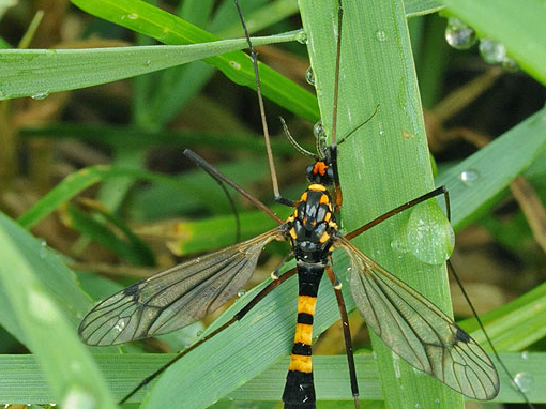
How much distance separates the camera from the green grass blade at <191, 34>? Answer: 6.2 cm
